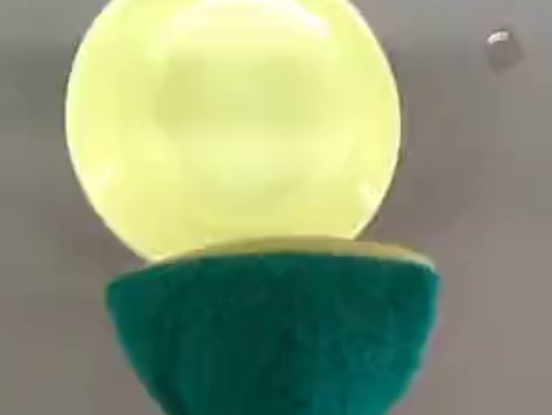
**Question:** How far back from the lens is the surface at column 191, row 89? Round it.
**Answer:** 12 inches

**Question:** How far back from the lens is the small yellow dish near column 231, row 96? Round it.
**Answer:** 12 inches

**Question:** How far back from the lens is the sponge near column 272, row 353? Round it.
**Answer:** 5 inches

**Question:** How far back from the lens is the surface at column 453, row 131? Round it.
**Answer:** 12 inches

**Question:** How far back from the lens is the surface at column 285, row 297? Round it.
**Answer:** 5 inches

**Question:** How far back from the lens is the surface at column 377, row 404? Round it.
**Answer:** 5 inches

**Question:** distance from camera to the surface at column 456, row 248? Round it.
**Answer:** 12 inches

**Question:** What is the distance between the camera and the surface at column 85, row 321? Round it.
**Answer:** 13 inches

